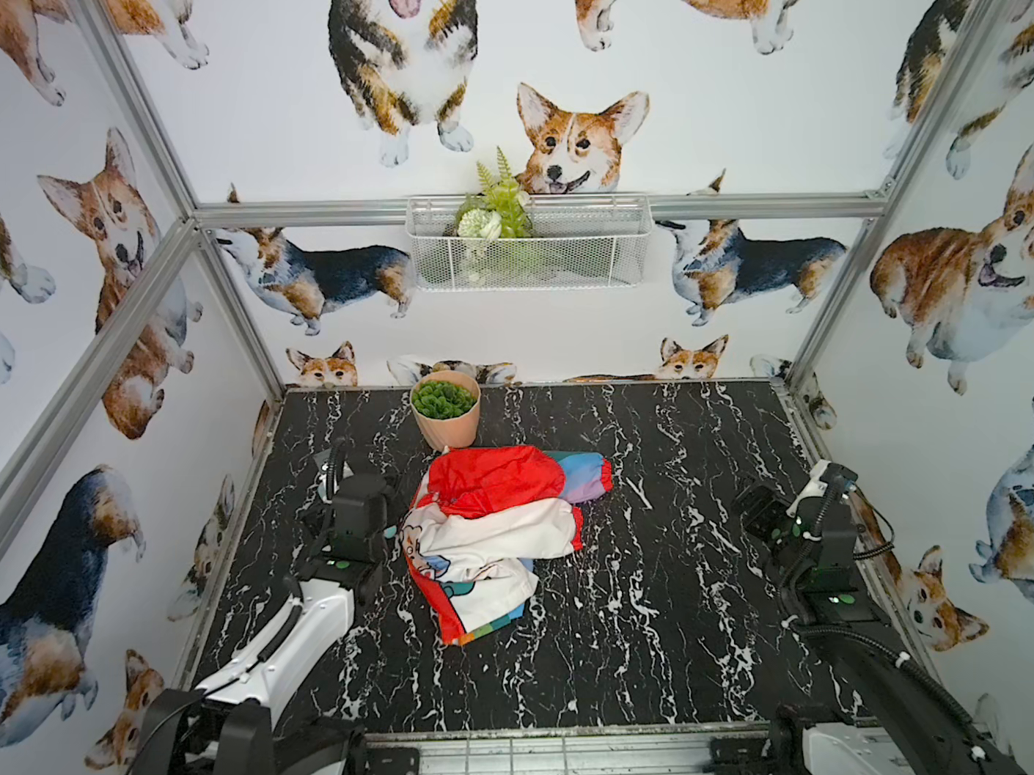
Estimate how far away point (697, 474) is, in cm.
109.2
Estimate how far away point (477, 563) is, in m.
0.899
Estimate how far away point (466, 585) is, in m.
0.873
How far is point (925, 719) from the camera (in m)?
0.479
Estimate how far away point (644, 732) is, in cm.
80.7
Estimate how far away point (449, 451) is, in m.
1.072
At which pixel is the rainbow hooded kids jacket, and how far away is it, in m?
(482, 517), 0.923 m
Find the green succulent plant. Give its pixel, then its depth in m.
(436, 400), 1.042 m
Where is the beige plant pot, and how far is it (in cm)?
(443, 435), 105.4 cm
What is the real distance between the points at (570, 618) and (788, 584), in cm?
36.9
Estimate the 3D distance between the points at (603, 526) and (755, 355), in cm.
56.7
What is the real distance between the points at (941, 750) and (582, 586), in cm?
53.9
